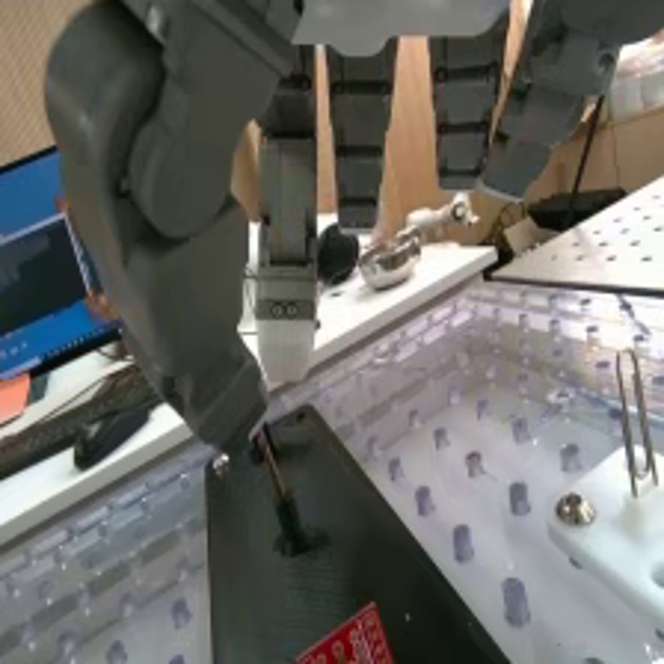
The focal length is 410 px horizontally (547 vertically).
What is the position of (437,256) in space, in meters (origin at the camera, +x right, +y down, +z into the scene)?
(0.195, -0.108, 0.787)

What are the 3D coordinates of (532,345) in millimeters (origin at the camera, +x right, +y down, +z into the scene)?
(111, 6, 230)

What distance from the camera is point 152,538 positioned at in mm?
213

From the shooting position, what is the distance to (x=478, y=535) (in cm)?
13.6

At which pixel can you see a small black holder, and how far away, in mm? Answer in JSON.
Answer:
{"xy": [294, 529], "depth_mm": 151}

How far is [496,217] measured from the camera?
10.055 ft

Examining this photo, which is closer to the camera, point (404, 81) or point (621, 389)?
point (621, 389)

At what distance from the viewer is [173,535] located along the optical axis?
0.207 metres

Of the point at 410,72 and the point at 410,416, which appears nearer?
the point at 410,416

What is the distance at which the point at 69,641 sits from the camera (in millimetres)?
170

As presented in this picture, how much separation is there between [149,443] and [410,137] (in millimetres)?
2566

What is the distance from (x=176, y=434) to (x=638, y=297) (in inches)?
20.45

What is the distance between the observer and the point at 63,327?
2.768 ft

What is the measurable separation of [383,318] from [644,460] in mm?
520

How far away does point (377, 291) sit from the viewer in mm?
736

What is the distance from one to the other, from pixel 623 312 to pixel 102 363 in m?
1.277

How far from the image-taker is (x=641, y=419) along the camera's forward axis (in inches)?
4.27

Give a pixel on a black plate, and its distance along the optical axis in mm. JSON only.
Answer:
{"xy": [333, 570], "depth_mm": 135}

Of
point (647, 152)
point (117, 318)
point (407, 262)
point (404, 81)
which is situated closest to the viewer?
point (407, 262)

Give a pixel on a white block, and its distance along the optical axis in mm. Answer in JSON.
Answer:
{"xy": [623, 540], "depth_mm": 105}
